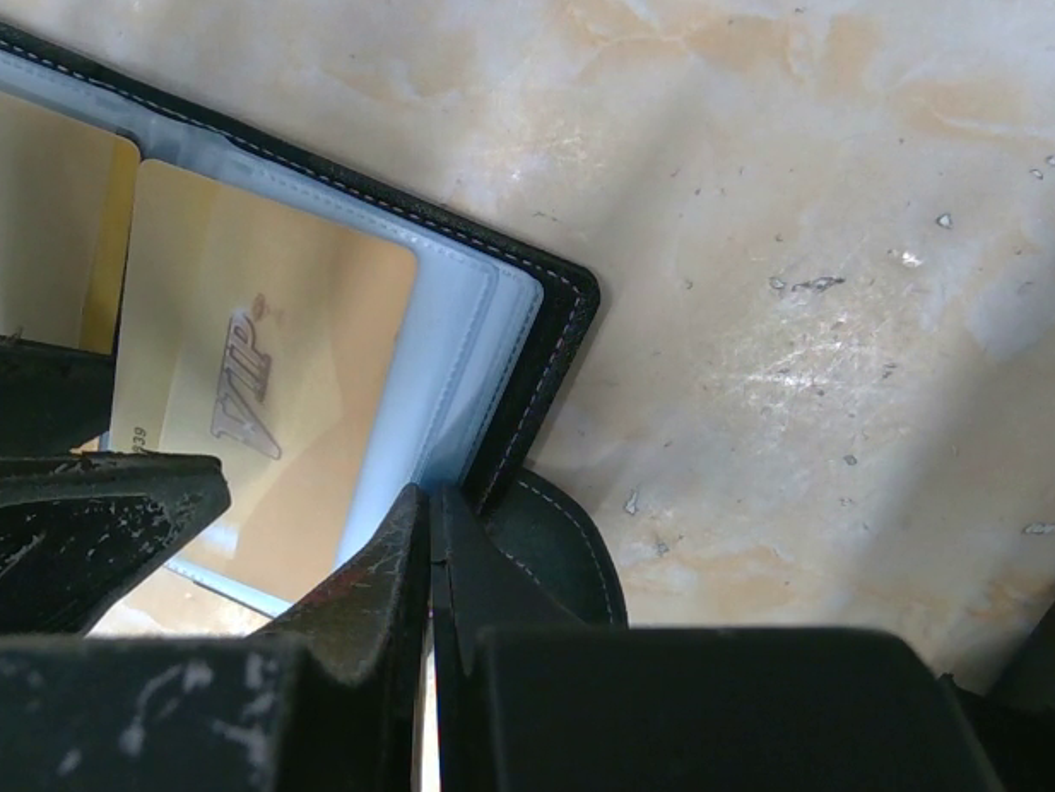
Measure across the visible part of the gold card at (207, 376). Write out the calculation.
Real size ≈ 5.5 cm
Edge pixels: (118, 351), (372, 423)
Apparent size = √((372 − 118)² + (423 − 351)²) = 264 px
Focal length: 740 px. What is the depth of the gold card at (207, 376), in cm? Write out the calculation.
Depth = focal length × real size ÷ apparent size = 740 × 5.5 ÷ 264 = 15.4 cm
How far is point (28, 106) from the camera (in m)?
0.142
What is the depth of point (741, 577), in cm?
14.7
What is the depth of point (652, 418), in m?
0.139
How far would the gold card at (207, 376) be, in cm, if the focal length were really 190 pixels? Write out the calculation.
Depth = focal length × real size ÷ apparent size = 190 × 5.5 ÷ 264 = 4.0 cm
